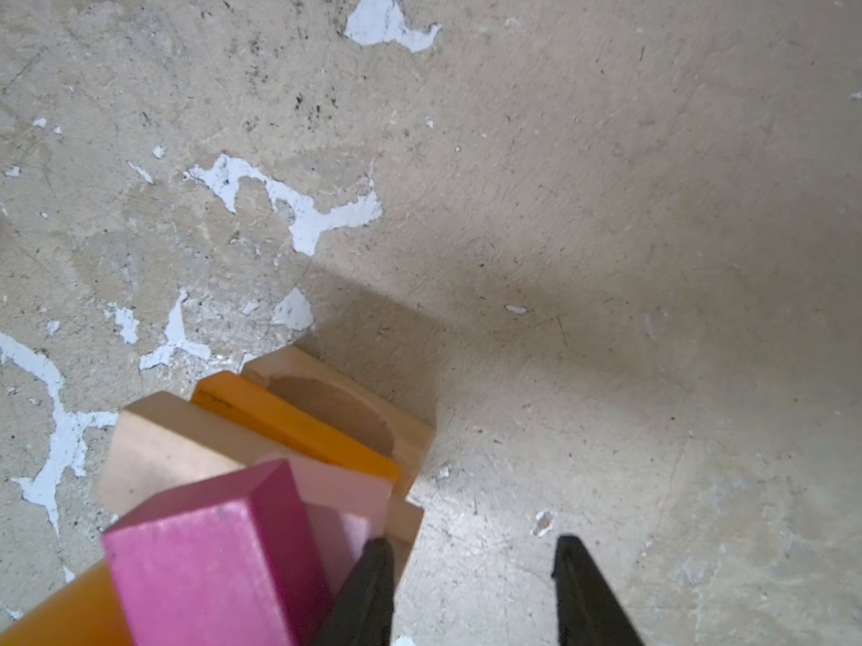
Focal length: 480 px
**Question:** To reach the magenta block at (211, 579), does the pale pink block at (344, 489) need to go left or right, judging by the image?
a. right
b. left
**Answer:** b

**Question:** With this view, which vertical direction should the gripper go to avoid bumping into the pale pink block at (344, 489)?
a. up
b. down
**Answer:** b

